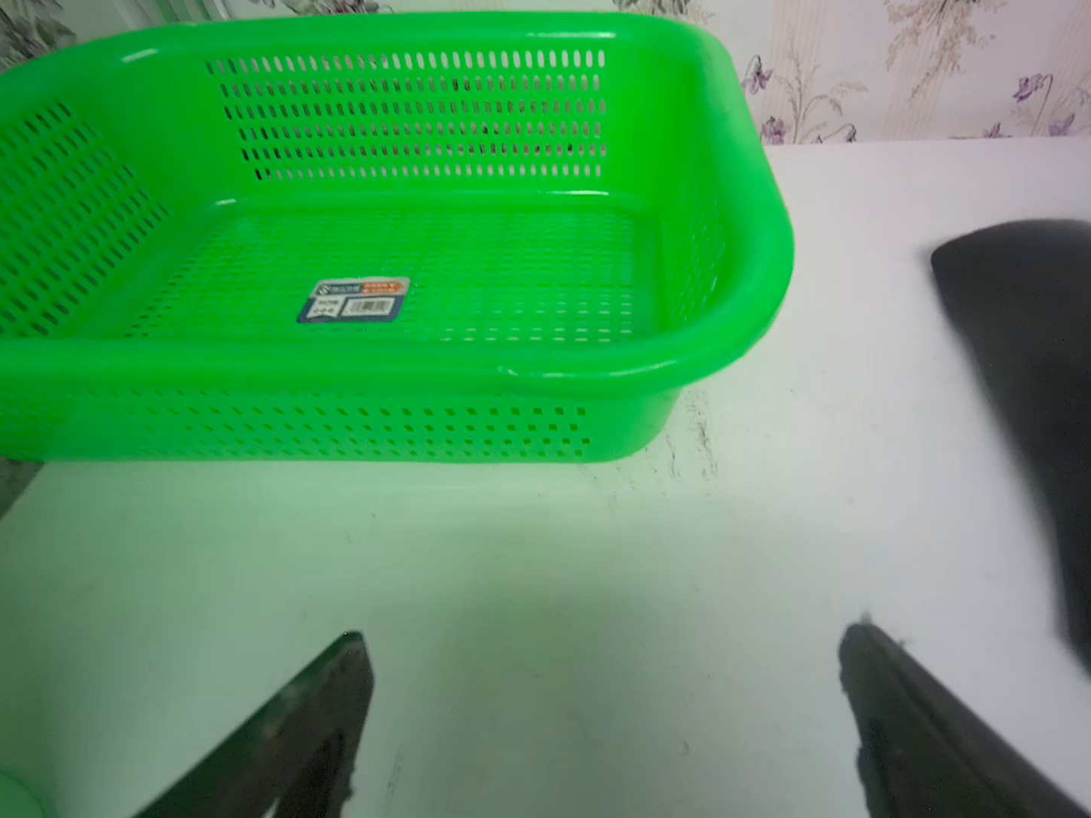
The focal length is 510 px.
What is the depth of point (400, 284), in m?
0.29
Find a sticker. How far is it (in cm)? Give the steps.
Location: (346, 298)
Edges: (307, 301), (405, 299)
Apparent span = sqrt((405 - 307)^2 + (301 - 299)^2) = 98 px
True span ≈ 5.6 cm
Depth = focal length * true span / apparent span = 510 * 5.6 / 98 = 29.1 cm
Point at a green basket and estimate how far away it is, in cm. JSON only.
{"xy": [135, 197], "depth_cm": 30.7}
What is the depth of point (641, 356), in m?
0.13
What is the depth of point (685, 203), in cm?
25.2
